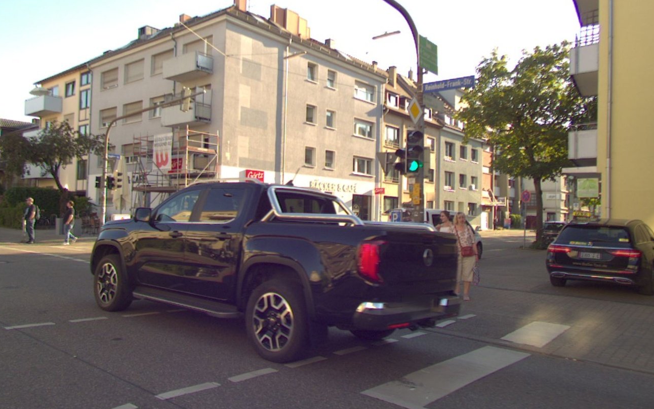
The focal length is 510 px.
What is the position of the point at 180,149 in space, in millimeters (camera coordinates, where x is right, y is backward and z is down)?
(-7789, -26334, -2850)

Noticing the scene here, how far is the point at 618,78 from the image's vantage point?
16.2 m

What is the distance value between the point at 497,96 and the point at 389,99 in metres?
19.3

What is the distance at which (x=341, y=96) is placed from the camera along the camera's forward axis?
36.8m

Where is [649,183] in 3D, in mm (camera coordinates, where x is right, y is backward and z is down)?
(9570, -15653, -601)

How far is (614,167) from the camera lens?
53.2 ft

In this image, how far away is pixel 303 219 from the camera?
4.84m

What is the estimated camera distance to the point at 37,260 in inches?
503

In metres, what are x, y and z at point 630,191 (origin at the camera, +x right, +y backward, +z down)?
(9.21, -15.95, -0.38)

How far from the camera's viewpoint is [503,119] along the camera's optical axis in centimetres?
2359

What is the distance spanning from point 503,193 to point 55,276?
67.2 metres

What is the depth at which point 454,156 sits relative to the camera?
169ft

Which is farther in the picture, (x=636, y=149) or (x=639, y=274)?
(x=636, y=149)

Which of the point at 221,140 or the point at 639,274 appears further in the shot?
the point at 221,140

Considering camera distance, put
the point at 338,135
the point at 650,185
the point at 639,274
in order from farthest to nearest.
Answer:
the point at 338,135 → the point at 650,185 → the point at 639,274

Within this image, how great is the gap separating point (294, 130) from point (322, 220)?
28.4 meters

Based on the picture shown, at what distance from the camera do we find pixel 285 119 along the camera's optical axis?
31935 mm

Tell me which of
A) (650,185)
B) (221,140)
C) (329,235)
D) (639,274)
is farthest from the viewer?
(221,140)

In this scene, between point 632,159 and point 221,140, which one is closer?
point 632,159

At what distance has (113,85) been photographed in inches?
1425

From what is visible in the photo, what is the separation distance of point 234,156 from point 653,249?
22.1m

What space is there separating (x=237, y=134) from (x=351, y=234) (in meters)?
25.4

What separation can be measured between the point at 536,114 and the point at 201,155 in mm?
18124
